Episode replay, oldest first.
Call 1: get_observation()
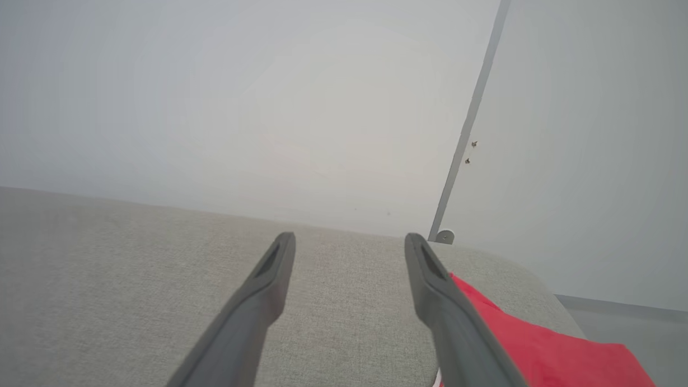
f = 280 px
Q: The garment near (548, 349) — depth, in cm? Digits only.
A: 24.8
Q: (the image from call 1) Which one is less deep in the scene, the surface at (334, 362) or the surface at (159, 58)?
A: surface at (334, 362)
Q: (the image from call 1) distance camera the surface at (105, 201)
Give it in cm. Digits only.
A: 43.9
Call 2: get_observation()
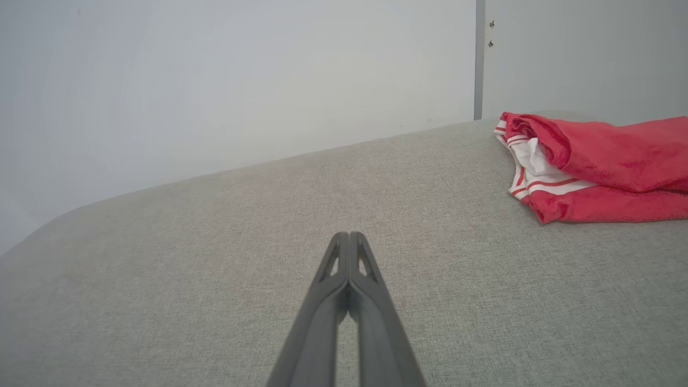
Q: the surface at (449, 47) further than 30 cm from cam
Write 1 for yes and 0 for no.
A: 1
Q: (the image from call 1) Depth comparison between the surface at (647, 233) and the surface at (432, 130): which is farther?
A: surface at (647, 233)
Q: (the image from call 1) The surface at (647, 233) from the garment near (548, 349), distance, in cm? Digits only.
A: 67.4
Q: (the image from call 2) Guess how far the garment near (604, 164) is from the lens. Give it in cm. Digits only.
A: 22.3
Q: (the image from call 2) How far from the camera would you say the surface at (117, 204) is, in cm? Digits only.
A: 49.7
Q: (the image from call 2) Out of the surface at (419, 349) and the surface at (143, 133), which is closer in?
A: surface at (419, 349)
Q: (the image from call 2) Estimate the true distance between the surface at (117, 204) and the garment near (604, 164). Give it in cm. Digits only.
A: 69.0
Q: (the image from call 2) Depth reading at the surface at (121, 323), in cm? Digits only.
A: 24.4
